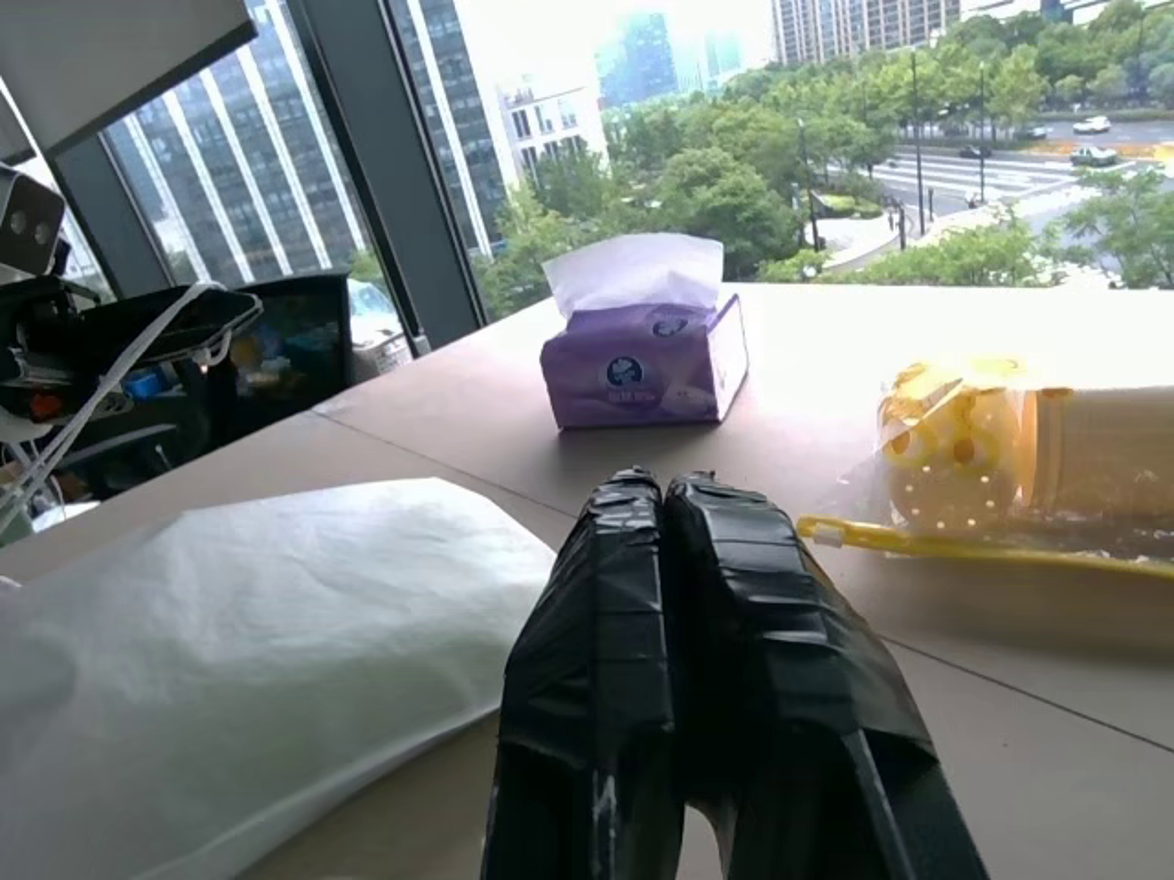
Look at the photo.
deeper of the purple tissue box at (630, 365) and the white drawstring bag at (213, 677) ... The purple tissue box
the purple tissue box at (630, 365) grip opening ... 7.9 cm
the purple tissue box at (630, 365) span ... 13.7 cm
